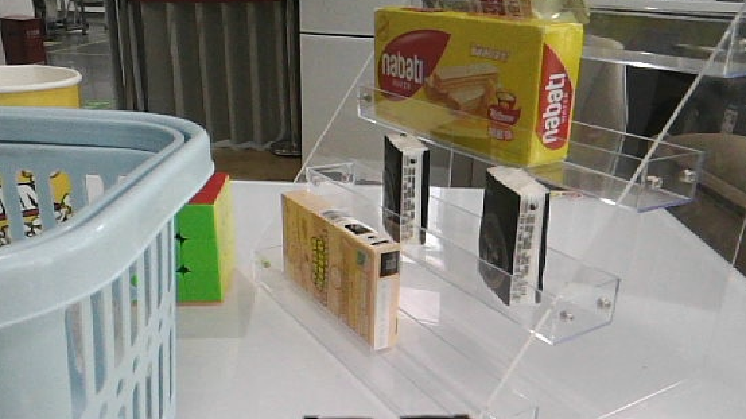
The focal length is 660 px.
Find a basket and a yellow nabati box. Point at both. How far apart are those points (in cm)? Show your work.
Basket: pixel (62, 309), depth ≈ 20.3 cm
Yellow nabati box: pixel (478, 81), depth ≈ 47.0 cm
Offset in the image plane ≈ 22.7 cm
Depth offset = 47.0 − 20.3 = 26.7 cm
Distance = √(offset in the image plane² + depth offset²) = √(22.7² + 26.7²) = 35.0 cm
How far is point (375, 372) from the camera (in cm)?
48.2
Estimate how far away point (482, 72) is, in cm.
46.4
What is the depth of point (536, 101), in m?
0.432
